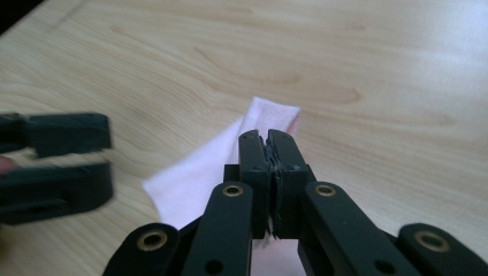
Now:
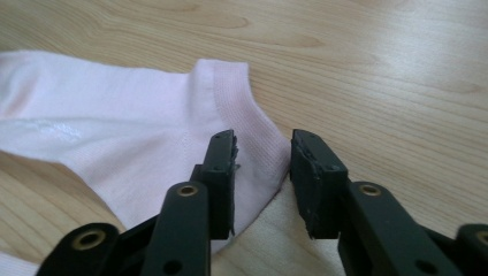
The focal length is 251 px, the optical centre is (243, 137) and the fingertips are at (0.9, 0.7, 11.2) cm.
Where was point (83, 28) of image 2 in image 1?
[190, 106]
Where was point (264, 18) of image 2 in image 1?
[375, 89]
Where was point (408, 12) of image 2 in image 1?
out of view
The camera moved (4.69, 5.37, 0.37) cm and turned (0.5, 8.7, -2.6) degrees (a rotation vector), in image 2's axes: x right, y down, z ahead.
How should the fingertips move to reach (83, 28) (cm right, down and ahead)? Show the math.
Same point in image 1: (190, 106)
Lens distortion: small
Without the rotation = (190, 106) rotated by (-0.5, -8.7, 2.6) degrees = (150, 104)
Disparity in y = 104 - 28 = 76 px
Pixels from centre = 104 - 137 = -33 px
Depth = (focal length * move down - pixels from centre * move ahead) / disparity = (251 * 5.37 - (-33) * 0.37) / 76 = (1347.87 - (-12.21)) / 76 = 1360.08 / 76 = 17.9 cm
Right of the camera ~ -11.5 cm
Down from the camera ~ -7.9 cm
From the fingertips = (right, down, depth) - fingertips = (-11.5, -7.9, 17.9) - (0.9, 0.7, 11.2) = (-12.4, -8.6, 6.7) cm
If I closed now, would that point be between the fingertips? no
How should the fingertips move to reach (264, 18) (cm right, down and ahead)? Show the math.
Same point in image 1: (375, 89)
Lens distortion: small
Without the rotation = (375, 89) rotated by (-0.5, -8.7, 2.6) degrees = (331, 99)
Disparity in y = 99 - 18 = 81 px
Pixels from centre = 99 - 137 = -38 px
Depth = (focal length * move down - pixels from centre * move ahead) / disparity = (251 * 5.37 - (-38) * 0.37) / 81 = (1347.87 - (-14.06)) / 81 = 1361.93 / 81 = 16.8 cm
Right of the camera = (x - centre x) * depth / focal length = (264 - 243) * 16.8 / 251 = 1.4 cm
Down from the camera = (y - centre y) * depth / focal length = (18 - 137) * 16.8 / 251 = -8.0 cm
From the fingertips = (right, down, depth) - fingertips = (1.4, -8.0, 16.8) - (0.9, 0.7, 11.2) = (0.5, -8.7, 5.6) cm
If I closed now, would that point be between the fingertips? no
